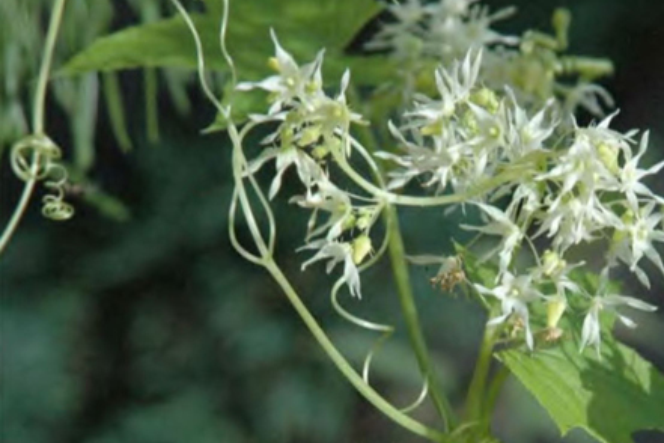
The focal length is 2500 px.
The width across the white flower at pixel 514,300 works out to 0.015 m.
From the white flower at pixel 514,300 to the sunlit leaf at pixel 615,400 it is 0.033 m.
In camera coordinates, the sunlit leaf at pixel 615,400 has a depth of 0.481 m.
